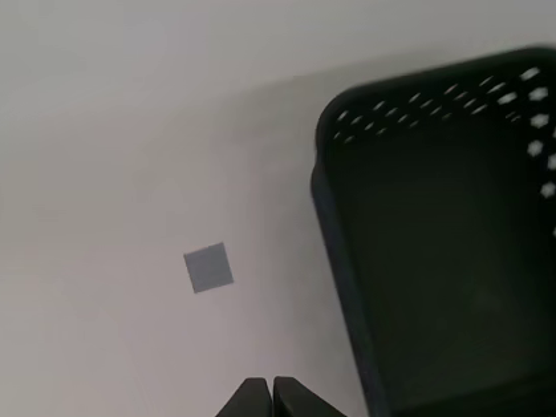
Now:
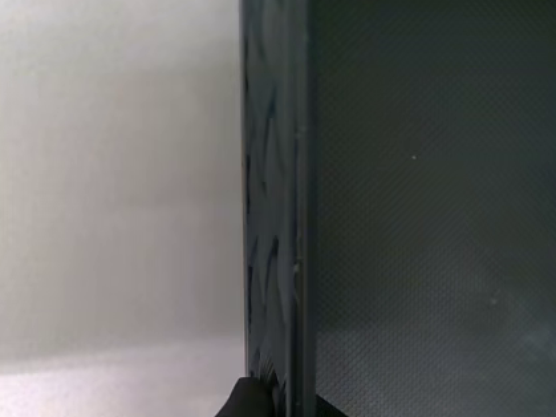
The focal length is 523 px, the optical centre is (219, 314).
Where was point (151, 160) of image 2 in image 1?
[319, 261]
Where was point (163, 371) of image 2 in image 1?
[339, 343]
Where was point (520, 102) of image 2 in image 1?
[464, 208]
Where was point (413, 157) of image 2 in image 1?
[423, 239]
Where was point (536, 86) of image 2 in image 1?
[468, 201]
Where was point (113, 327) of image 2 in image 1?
[316, 328]
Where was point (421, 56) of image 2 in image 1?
[416, 201]
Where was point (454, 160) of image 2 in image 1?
[442, 236]
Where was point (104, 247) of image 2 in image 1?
[307, 297]
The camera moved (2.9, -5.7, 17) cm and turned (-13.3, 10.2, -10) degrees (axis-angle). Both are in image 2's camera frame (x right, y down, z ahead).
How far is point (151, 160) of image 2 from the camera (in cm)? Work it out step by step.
Same point in image 1: (319, 261)
Lens distortion: small
With the camera's turn undone = (319, 261) rotated by (13.3, -10.2, 10) degrees = (246, 147)
Disparity in x = 246 - 151 = 95 px
Pixels from centre = 246 - 219 = 27 px
Depth = (focal length * move right - pixels from centre * move ahead) / disparity = (523 * 2.9 - 27 * 17) / 95 = (1516.7 - 459) / 95 = 1057.7 / 95 = 11.1 cm
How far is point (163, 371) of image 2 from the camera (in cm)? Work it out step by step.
Same point in image 1: (339, 343)
Lens distortion: small
With the camera's turn undone = (339, 343) rotated by (13.3, -10.2, 10) degrees = (249, 234)
Disparity in y = 234 - 371 = -137 px
Pixels from centre = 234 - 314 = -80 px
Depth = (focal length * move down - pixels from centre * move ahead) / disparity = (523 * (-5.7) - (-80) * 17) / (-137) = (-2981.1 - (-1360)) / (-137) = -1621.1 / (-137) = 11.8 cm
